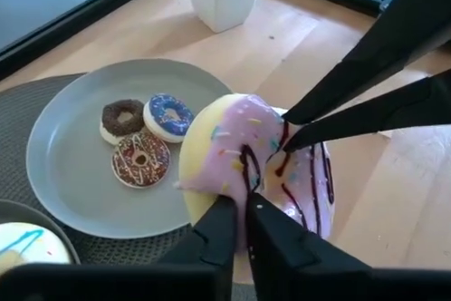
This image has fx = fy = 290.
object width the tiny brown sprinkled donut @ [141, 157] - 4.7 centimetres.
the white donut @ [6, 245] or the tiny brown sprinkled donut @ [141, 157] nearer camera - The white donut.
